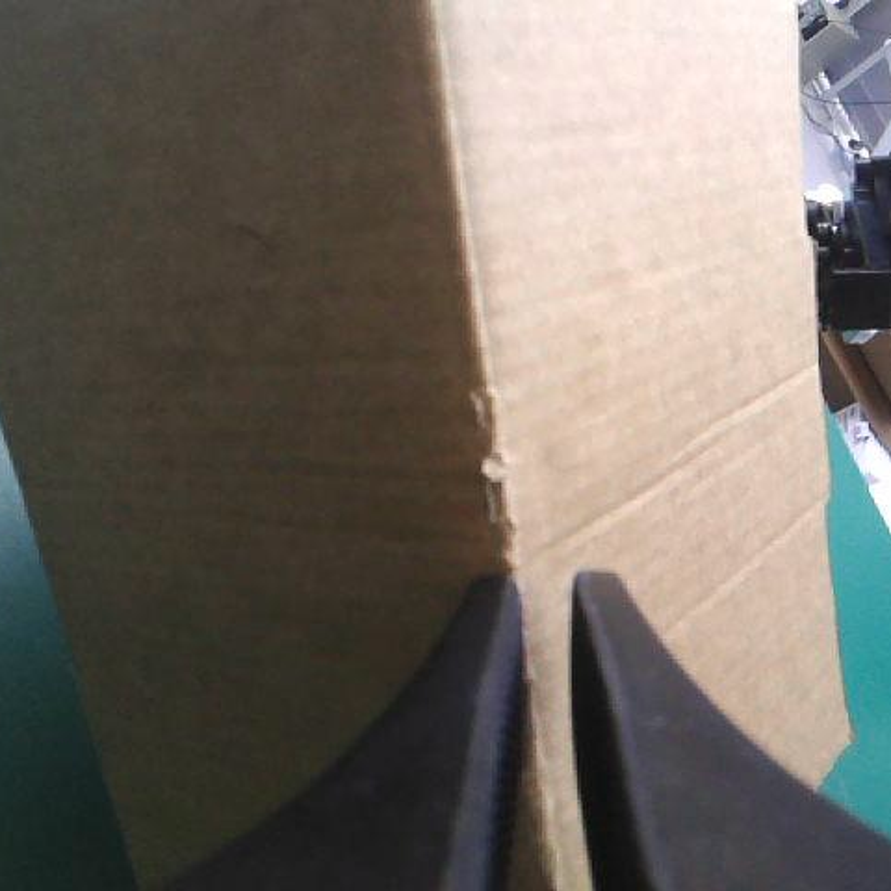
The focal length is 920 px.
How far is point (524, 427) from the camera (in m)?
0.117
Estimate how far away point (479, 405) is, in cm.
10.9
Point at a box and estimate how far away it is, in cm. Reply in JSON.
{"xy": [375, 305], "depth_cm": 11.3}
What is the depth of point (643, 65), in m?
0.143
